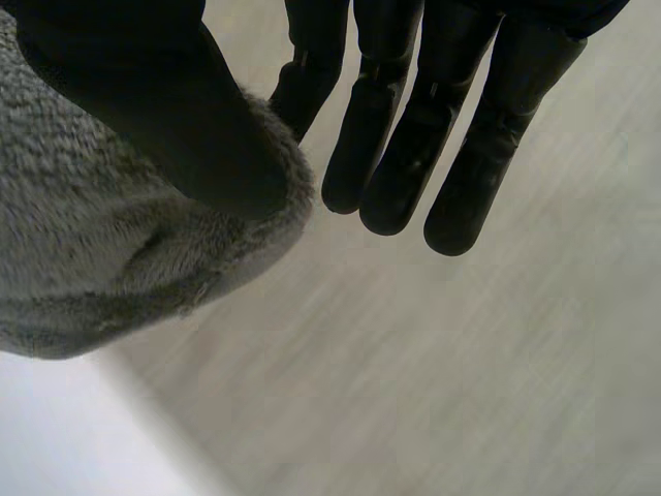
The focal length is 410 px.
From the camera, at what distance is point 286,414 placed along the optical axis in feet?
1.599

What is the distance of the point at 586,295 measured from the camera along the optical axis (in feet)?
1.493

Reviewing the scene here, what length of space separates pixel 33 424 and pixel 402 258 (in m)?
0.414

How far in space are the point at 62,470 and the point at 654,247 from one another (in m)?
0.636

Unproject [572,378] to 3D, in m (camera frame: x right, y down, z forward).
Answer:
(0.266, 0.145, 0.437)

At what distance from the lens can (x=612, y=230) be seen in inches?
18.37

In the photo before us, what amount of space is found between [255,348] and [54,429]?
8.64 inches

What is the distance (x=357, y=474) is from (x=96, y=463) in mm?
268

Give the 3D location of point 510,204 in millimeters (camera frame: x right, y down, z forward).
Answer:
(226, -50, 498)

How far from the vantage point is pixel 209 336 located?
53.2 cm

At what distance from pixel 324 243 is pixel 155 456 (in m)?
0.316

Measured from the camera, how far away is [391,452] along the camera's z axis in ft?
1.490

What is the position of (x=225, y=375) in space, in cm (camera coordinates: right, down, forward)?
(-12.8, 16.6, 51.4)

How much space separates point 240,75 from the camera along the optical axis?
24.88 inches

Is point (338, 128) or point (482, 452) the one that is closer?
point (482, 452)

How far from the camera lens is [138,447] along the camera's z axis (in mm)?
444

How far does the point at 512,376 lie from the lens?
449 millimetres

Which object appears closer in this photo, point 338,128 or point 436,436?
point 436,436

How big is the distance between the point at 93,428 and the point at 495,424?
0.427m

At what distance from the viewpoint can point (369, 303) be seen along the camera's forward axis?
502mm
